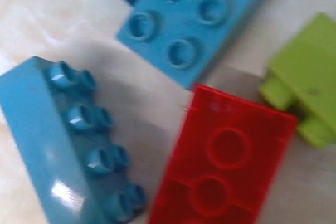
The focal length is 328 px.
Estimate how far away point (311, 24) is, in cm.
8.5
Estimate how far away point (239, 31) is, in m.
0.112
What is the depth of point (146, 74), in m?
0.128
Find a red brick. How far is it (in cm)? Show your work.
Location: (217, 188)
Endpoints: (163, 178), (260, 213)
Size in pixels = √((260 - 163)² + (213 - 178)²) = 103 px
Actual size ≈ 3.2 cm
Distance = focal length · actual size / size in pixels = 328 · 3.2 / 103 = 10.2 cm
